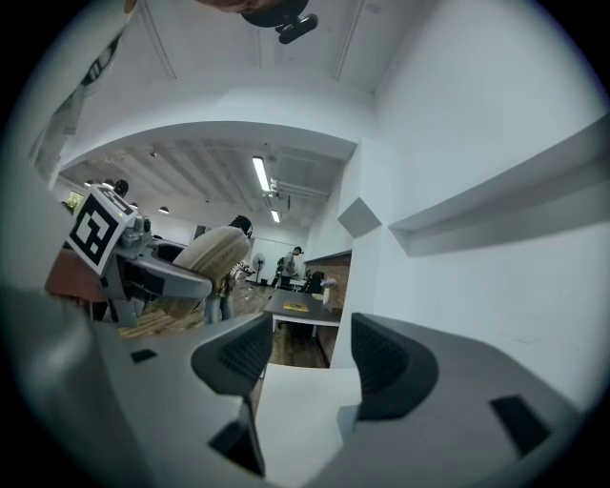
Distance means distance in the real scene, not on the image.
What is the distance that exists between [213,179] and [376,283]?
191.66 inches

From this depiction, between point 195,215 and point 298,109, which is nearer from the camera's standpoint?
point 298,109

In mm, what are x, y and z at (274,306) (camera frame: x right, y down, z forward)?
(-358, 649, 1366)

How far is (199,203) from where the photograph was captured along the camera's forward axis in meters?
4.502

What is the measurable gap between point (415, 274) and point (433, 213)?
0.324 m

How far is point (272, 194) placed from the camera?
3.459 meters

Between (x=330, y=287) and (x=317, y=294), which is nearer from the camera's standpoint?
(x=330, y=287)

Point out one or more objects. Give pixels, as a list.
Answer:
- white table [295,419]

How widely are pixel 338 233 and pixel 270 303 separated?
1150 mm

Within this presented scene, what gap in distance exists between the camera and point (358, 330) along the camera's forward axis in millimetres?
82

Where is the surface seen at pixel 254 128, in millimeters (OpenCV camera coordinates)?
(-443, -903, 912)

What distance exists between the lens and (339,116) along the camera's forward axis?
0.970 m

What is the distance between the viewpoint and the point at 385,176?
2.615ft

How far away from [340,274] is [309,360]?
1.204 metres

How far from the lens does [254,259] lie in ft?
14.504

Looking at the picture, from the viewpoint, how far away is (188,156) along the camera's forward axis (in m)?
2.664

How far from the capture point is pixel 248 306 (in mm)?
3117

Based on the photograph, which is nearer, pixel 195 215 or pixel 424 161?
pixel 424 161
